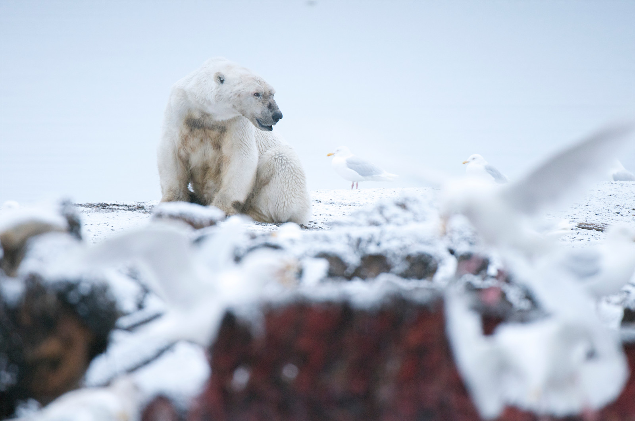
* **the polar bear width, estimated:** 1.0 m
* **the polar bear observed depth:** 4.2 m
